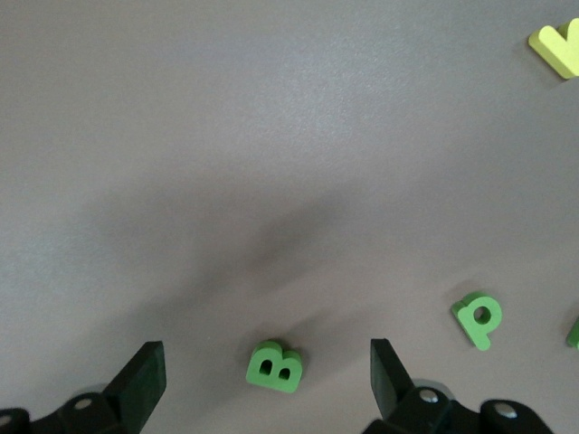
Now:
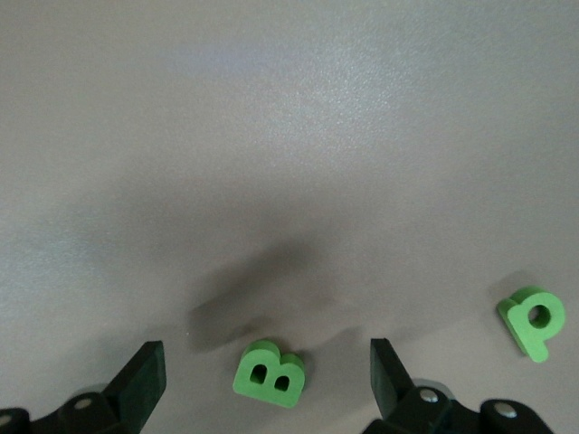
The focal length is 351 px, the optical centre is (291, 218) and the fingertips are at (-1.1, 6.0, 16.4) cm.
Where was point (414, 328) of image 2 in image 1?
[387, 325]
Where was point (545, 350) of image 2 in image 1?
[487, 341]
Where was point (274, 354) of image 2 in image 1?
[278, 351]
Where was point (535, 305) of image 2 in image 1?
[478, 306]
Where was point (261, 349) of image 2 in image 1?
[267, 348]
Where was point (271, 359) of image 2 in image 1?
[275, 355]
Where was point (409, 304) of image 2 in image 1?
[382, 306]
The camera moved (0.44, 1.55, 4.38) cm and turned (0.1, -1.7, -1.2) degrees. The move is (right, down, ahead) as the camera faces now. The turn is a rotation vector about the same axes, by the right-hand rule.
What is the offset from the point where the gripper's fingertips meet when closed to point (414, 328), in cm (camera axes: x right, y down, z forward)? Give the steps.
Same point in image 1: (387, 325)
Lens distortion: small
Corrected for the turn = (387, 325) rotated by (-0.1, 1.7, 1.2) degrees = (396, 329)
Shift in x = 396 - 414 = -18 px
Pixels from centre = 396 - 291 = 105 px
Depth = (focal length × move right - pixels from centre × move ahead) / shift = (351 × 0.44 - 105 × 4.38) / (-18) = (154.44 - 459.9) / (-18) = -305.46 / (-18) = 17.0 cm
Right of the camera = (x - centre x) × depth / focal length = (414 - 291) × 17.0 / 351 = 6.0 cm
Down from the camera = (y - centre y) × depth / focal length = (328 - 218) × 17.0 / 351 = 5.3 cm
From the fingertips = (right, down, depth) - fingertips = (6.0, 5.3, 17.0) - (-1.1, 6.0, 16.4) = (7.1, -0.7, 0.6) cm
Would closing now pinch that exact spot? no
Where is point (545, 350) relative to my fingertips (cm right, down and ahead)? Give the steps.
Same point in image 1: (487, 341)
Lens distortion: small
Corrected for the turn = (487, 341) rotated by (-0.1, 1.7, 1.2) degrees = (498, 348)
Shift in x = 498 - 545 = -47 px
Pixels from centre = 498 - 291 = 207 px
Depth = (focal length × move right - pixels from centre × move ahead) / shift = (351 × 0.44 - 207 × 4.38) / (-47) = (154.44 - 906.66) / (-47) = -752.22 / (-47) = 16.0 cm
Right of the camera = (x - centre x) × depth / focal length = (545 - 291) × 16.0 / 351 = 11.6 cm
Down from the camera = (y - centre y) × depth / focal length = (350 - 218) × 16.0 / 351 = 6.0 cm
From the fingertips = (right, down, depth) - fingertips = (11.6, 6.0, 16.0) - (-1.1, 6.0, 16.4) = (12.7, 0.0, -0.4) cm
Would closing now pinch that exact spot? no
